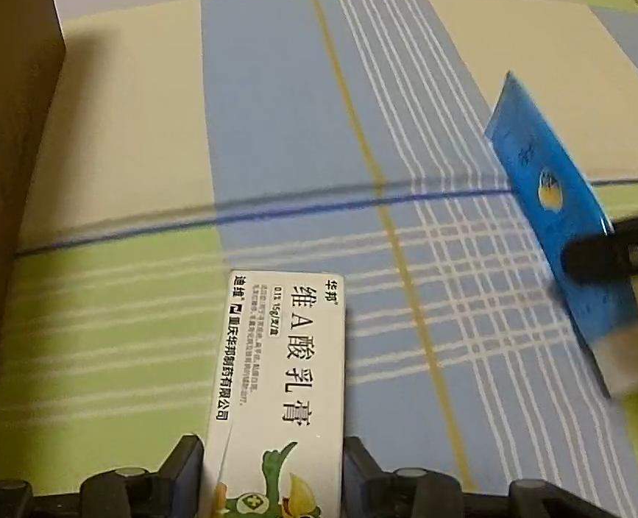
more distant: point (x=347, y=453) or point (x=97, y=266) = point (x=97, y=266)
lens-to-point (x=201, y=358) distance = 0.189m
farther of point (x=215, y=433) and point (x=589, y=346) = point (x=589, y=346)
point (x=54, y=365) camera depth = 0.181m
